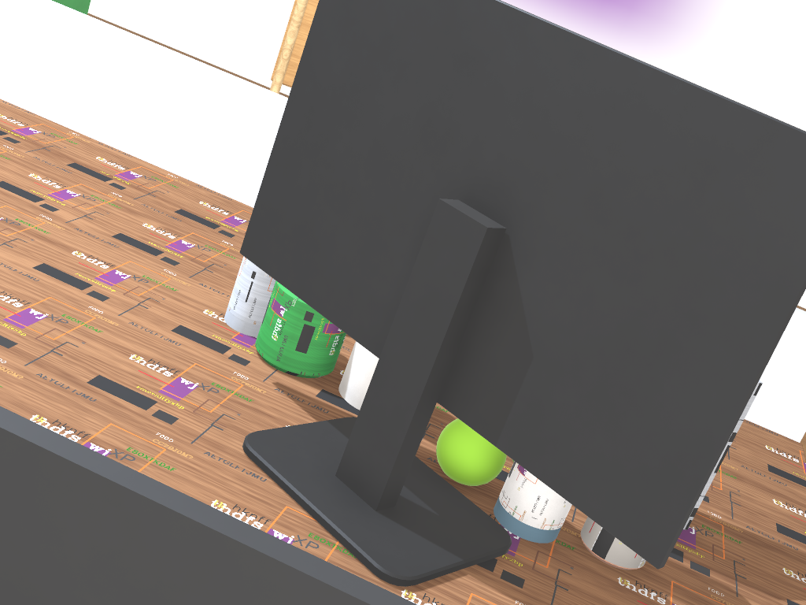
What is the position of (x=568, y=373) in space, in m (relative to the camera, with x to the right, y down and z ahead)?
(0.127, 0.055, 0.844)

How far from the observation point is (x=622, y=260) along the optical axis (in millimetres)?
809

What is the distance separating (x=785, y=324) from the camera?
0.73m

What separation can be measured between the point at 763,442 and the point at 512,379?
719 mm

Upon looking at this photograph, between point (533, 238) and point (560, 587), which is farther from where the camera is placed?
point (560, 587)

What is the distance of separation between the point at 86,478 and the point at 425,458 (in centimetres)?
49.8

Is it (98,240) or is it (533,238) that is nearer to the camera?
(533,238)

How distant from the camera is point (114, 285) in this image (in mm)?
1212

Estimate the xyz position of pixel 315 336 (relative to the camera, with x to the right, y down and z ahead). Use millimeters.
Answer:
(-91, 36, 1139)

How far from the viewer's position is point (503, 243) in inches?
34.69

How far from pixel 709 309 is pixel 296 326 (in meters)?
0.49

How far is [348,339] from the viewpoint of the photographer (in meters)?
1.30

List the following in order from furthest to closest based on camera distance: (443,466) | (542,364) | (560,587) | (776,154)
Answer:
(443,466) > (560,587) > (542,364) > (776,154)

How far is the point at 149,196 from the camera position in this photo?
152.0cm

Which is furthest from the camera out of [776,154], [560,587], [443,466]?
[443,466]

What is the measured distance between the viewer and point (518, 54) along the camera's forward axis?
34.09 inches

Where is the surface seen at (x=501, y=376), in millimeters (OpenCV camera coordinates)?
(80, 60, 886)

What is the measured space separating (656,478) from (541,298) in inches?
6.45

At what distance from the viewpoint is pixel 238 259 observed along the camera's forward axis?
141.7 centimetres

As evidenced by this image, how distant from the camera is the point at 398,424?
0.93 meters

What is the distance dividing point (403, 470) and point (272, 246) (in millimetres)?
263

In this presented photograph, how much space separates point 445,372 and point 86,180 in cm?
77.2
